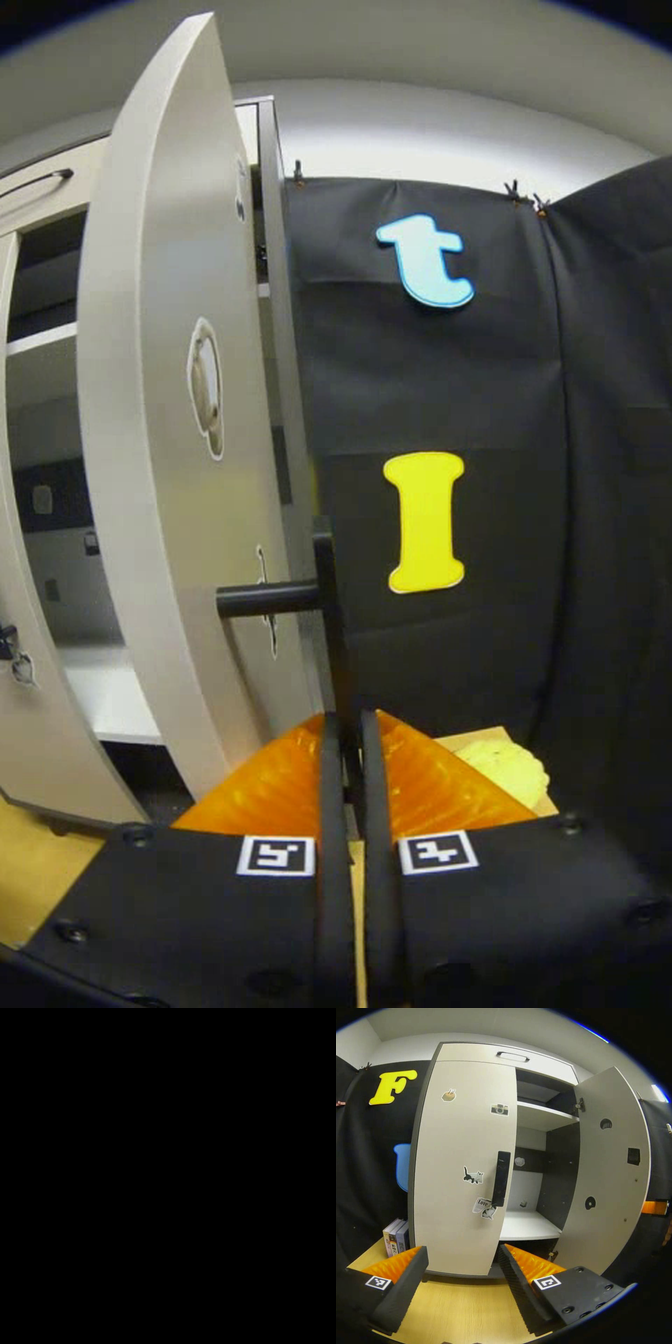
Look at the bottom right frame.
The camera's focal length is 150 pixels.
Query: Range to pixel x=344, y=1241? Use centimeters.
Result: 47.3 cm
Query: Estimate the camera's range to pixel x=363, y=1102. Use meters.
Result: 0.486 m
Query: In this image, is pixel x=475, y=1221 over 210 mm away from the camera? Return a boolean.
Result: True
